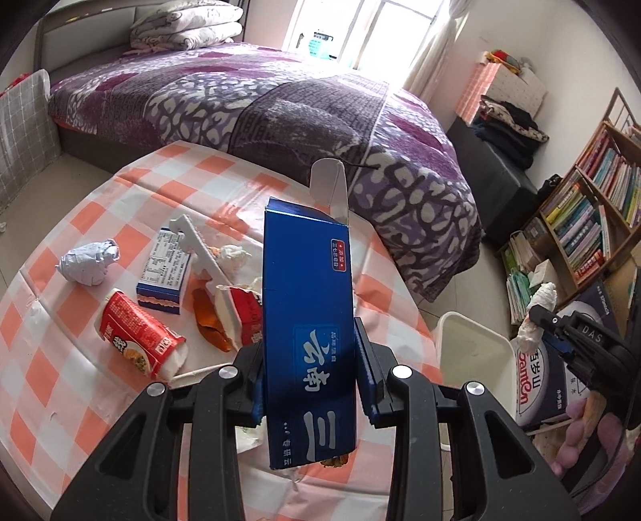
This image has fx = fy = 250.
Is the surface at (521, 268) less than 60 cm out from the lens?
Nope
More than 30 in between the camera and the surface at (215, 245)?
Nope
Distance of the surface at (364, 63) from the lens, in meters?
Close to 1.712 m.
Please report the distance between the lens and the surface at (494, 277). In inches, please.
Around 36.4 in.
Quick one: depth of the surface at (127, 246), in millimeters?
Approximately 258 mm.
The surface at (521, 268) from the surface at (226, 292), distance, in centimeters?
Around 113.5 cm, point to point.
